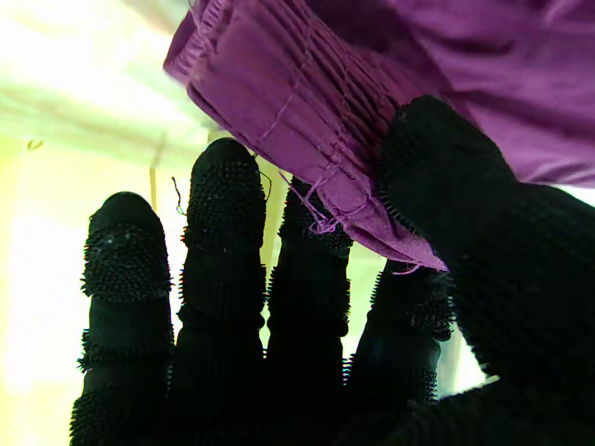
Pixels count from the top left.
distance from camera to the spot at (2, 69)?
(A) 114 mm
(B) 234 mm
(B)
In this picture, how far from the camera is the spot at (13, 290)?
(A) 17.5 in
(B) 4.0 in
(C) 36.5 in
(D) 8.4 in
(A)
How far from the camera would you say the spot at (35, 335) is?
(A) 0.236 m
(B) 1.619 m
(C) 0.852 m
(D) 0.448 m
(D)
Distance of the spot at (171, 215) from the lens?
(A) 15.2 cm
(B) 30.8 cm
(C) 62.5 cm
(C)
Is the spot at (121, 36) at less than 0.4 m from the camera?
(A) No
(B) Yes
(B)
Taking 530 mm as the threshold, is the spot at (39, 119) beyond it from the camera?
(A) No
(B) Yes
(A)
